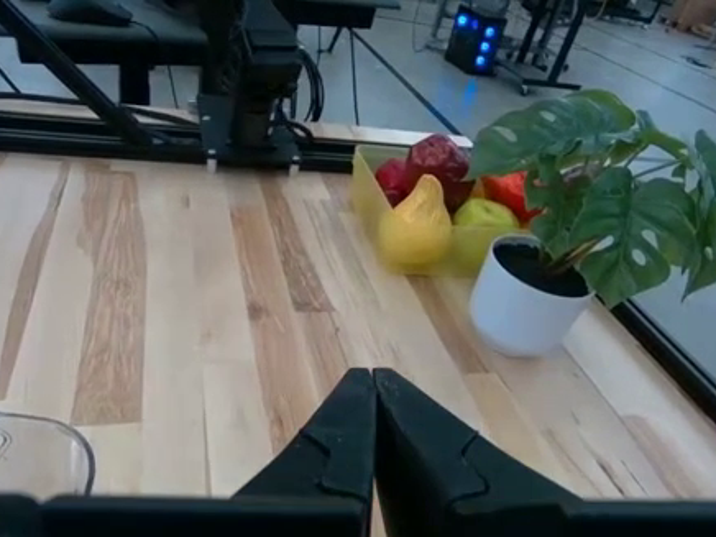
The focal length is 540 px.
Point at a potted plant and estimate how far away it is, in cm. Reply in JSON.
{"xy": [583, 214], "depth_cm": 35.6}
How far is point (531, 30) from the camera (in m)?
4.617
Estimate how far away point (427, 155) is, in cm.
57.5
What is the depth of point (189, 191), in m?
0.628
